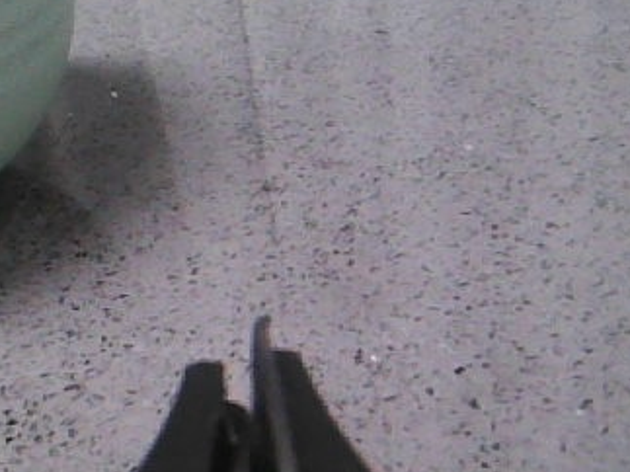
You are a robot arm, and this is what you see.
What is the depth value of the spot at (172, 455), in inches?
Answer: Around 3.6 inches
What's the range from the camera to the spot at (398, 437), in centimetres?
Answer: Around 21.1 centimetres
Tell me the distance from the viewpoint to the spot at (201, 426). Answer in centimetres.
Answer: Around 9.6 centimetres
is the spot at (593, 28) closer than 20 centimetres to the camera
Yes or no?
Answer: No
